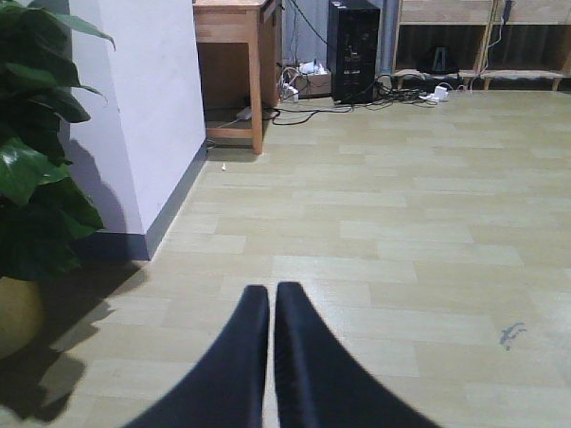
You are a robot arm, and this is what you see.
<question>Taking 0.8 m as the threshold, is pixel (x=190, y=309) beyond it from the camera?</question>
<answer>yes</answer>
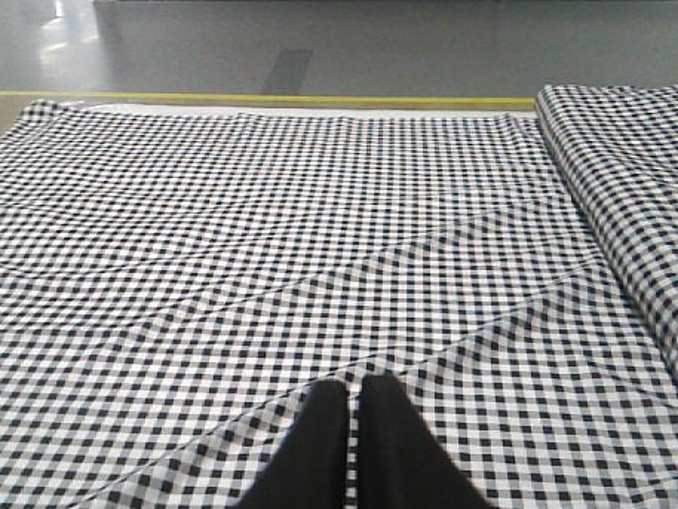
<question>Taking 0.3 m as the threshold, is pixel (x=453, y=405) beyond it from the camera?</question>
<answer>yes</answer>
